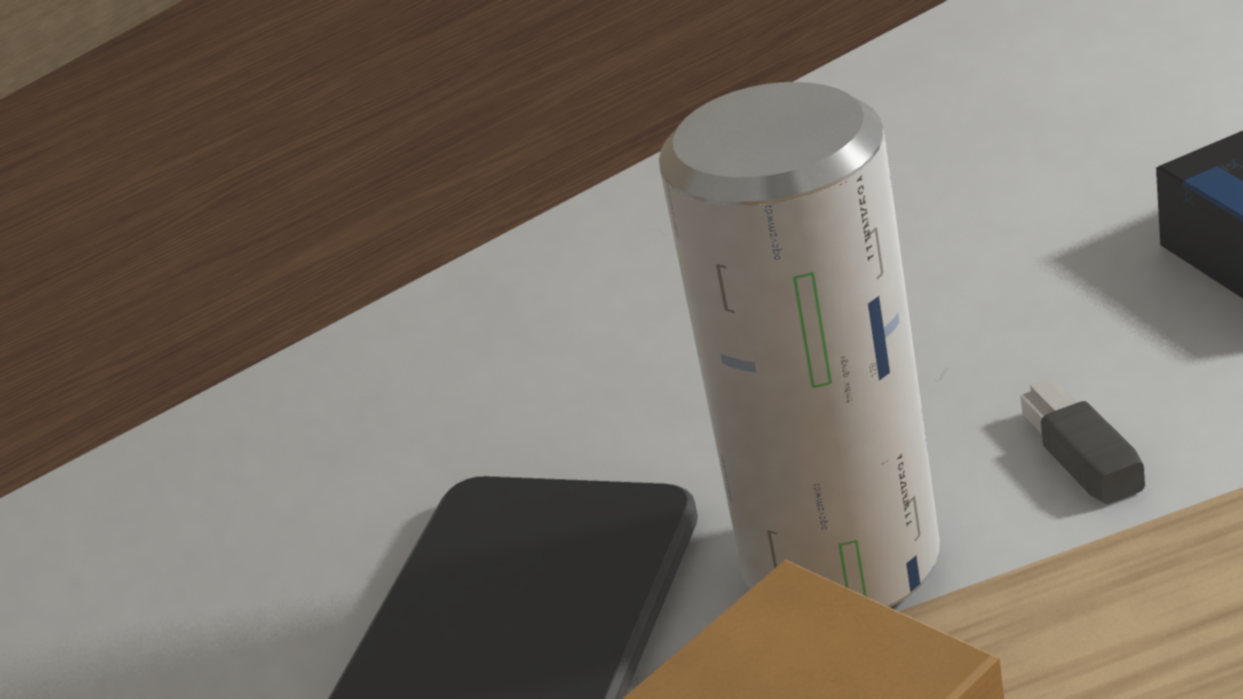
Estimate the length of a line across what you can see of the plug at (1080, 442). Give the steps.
Physical size ≈ 1.7 cm
Endpoints: (1060, 463), (1104, 419)
Apparent size = √((1104 − 1060)² + (463 − 419)²) = 62 px
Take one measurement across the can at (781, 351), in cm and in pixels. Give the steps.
Physical size ≈ 5.2 cm
Endpoints: (699, 363), (910, 334)
Apparent size = √((910 − 699)² + (363 − 334)²) = 213 px
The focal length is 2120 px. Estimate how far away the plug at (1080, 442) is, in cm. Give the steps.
Distance from the camera = focal length × physical size / apparent size = 2120 × 1.7 / 62 = 58.1 cm
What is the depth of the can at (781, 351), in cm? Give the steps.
Distance from the camera = focal length × physical size / apparent size = 2120 × 5.2 / 213 = 51.8 cm
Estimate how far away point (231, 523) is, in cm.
63.9
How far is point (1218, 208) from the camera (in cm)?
62.9
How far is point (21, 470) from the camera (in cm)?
219.7
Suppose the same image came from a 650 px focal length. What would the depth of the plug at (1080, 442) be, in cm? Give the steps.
Distance from the camera = focal length × physical size / apparent size = 650 × 1.7 / 62 = 17.8 cm
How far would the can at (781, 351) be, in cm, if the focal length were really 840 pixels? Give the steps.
Distance from the camera = focal length × physical size / apparent size = 840 × 5.2 / 213 = 20.5 cm
